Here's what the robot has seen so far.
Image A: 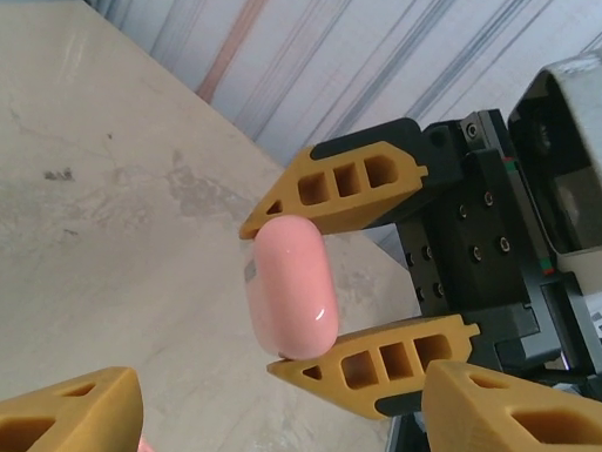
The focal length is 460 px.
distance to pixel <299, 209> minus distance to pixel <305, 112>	-59.1 centimetres.
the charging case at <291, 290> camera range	13.3 centimetres.
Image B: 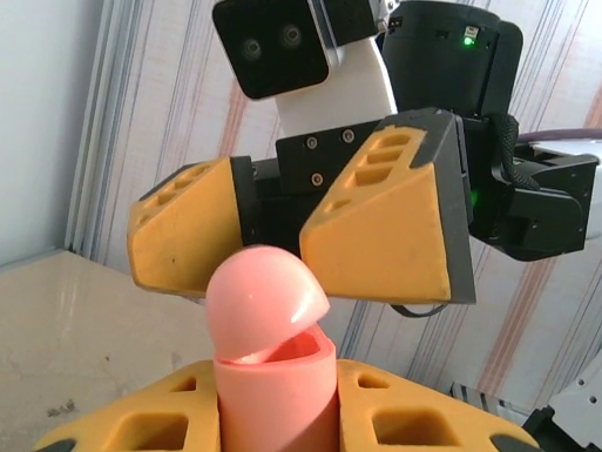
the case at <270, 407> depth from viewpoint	7.0 centimetres.
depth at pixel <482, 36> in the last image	23.1 centimetres.
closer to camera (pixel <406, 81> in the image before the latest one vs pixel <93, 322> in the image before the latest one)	Pixel <93, 322> in the image before the latest one.
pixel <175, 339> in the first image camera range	40.9 centimetres.
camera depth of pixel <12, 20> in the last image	64.5 centimetres.
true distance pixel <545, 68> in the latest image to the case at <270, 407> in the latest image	72.7 centimetres.
